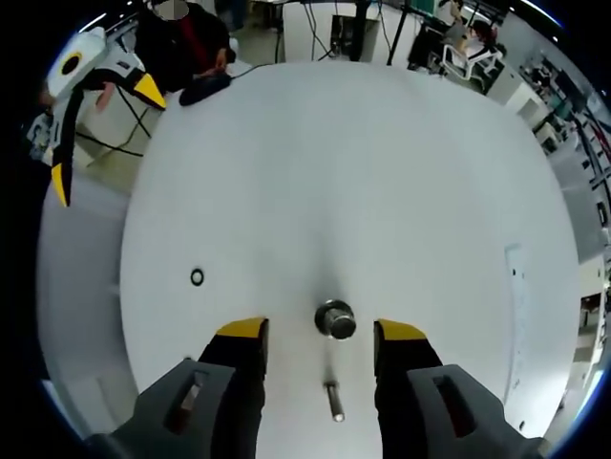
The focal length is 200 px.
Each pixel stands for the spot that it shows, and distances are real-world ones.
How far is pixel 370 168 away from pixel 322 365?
0.732ft

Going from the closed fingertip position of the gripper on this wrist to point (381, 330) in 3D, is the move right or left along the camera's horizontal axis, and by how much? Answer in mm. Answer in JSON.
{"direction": "right", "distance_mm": 29}

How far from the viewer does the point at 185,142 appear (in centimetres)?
24.7

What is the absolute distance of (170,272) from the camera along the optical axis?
191 mm

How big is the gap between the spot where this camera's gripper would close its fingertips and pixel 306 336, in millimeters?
62

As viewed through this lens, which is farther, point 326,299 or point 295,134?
point 295,134

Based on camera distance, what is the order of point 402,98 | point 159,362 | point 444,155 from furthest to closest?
1. point 402,98
2. point 444,155
3. point 159,362

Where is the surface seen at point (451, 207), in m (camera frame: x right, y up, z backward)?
(0.178, 0.034, -0.216)

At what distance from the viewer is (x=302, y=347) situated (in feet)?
0.565

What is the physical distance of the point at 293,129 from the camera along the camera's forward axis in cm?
24.7

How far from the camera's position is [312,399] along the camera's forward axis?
15.5 centimetres

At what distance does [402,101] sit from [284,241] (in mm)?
311

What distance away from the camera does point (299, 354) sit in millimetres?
170

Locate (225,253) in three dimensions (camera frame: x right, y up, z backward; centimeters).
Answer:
(-9.0, -2.0, -19.8)

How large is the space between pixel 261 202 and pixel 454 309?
253 mm

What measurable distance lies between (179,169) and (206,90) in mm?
181

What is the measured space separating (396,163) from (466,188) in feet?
0.385

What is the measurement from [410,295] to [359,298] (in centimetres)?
5.7

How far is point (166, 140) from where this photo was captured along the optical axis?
25.2 centimetres

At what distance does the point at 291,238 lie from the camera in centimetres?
20.3

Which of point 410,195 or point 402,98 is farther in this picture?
point 402,98

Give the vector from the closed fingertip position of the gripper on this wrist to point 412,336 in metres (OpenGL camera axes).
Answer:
(0.043, 0.014, 0.048)

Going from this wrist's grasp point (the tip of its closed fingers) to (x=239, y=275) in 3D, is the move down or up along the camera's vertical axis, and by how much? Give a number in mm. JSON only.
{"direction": "up", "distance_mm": 20}

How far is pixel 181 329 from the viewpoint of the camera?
0.172 meters

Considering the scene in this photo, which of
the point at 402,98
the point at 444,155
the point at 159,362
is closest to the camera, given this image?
the point at 159,362

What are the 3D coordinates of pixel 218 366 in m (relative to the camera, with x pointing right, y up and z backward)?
(-0.037, -0.053, -0.062)
